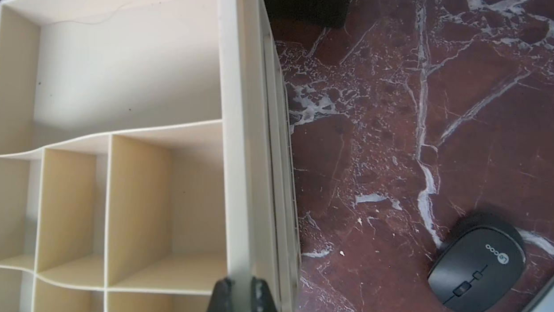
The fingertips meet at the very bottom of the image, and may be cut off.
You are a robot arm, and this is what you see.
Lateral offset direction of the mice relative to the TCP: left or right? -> right
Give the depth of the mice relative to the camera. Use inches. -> ~11.5 inches
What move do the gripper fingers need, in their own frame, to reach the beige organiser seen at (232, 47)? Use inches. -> 0.1 inches left, 2.5 inches up and 1.5 inches forward
